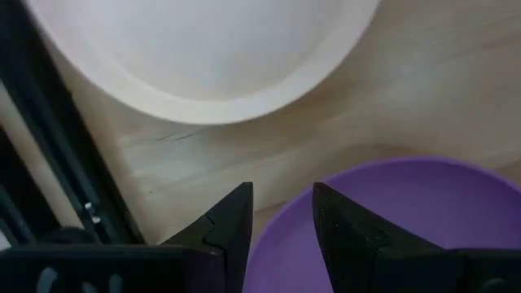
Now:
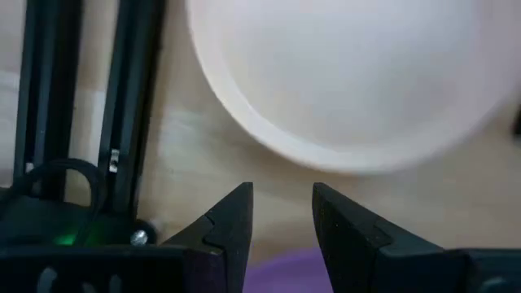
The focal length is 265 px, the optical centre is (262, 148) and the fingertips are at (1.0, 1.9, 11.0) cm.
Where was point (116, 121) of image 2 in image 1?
[70, 179]
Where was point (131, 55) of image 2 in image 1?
[43, 116]
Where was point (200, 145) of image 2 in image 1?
[160, 154]
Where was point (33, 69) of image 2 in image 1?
out of view
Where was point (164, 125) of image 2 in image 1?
[118, 157]
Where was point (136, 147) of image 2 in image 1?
[105, 191]
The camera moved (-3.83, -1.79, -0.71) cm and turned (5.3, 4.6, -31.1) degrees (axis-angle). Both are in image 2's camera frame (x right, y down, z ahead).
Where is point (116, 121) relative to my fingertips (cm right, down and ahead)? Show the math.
Same point in image 1: (70, 179)
Lens distortion: small
With the camera's turn undone = (70, 179) rotated by (-5.3, -4.6, 31.1) degrees = (43, 89)
Disparity in x = 43 - 116 = -73 px
Pixels from centre = 43 - 262 = -219 px
Depth = (focal length * move right - pixels from centre * move ahead) / disparity = (265 * (-3.83) - (-219) * (-0.71)) / (-73) = (-1014.95 - 155.49) / (-73) = -1170.44 / (-73) = 16.0 cm
Right of the camera ~ -9.0 cm
Down from the camera ~ -1.7 cm
Offset = (right, down, depth) - fingertips = (-9.0, -1.7, 16.0) - (1.0, 1.9, 11.0) = (-10.0, -3.6, 5.0) cm
Between the fingers? no
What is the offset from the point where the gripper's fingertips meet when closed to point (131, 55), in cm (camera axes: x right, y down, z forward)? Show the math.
Same point in image 1: (43, 116)
Lens distortion: small
With the camera's turn undone = (43, 116) rotated by (-5.3, -4.6, 31.1) degrees = (57, 20)
Disparity in x = 57 - 131 = -74 px
Pixels from centre = 57 - 262 = -205 px
Depth = (focal length * move right - pixels from centre * move ahead) / disparity = (265 * (-3.83) - (-205) * (-0.71)) / (-74) = (-1014.95 - 145.55) / (-74) = -1160.5 / (-74) = 15.7 cm
Right of the camera = (x - centre x) * depth / focal length = (131 - 262) * 15.7 / 265 = -7.8 cm
Down from the camera = (y - centre y) * depth / focal length = (55 - 148) * 15.7 / 265 = -5.5 cm
Offset = (right, down, depth) - fingertips = (-7.8, -5.5, 15.7) - (1.0, 1.9, 11.0) = (-8.8, -7.4, 4.7) cm
Between the fingers? no
